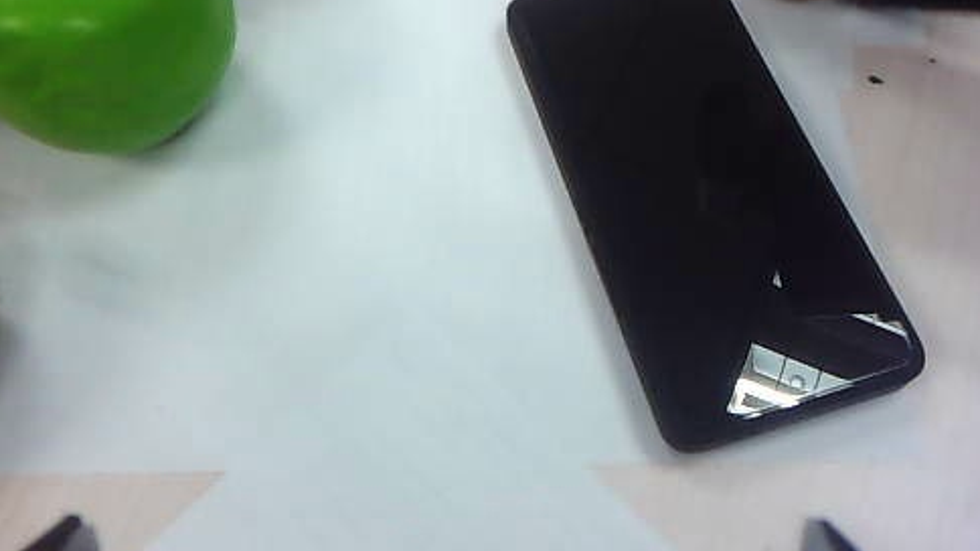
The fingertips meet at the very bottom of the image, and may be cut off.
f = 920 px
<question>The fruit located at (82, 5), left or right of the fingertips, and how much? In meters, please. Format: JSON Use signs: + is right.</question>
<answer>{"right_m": -0.114}</answer>
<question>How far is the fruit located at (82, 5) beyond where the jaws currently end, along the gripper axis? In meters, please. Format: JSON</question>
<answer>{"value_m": 0.173}</answer>
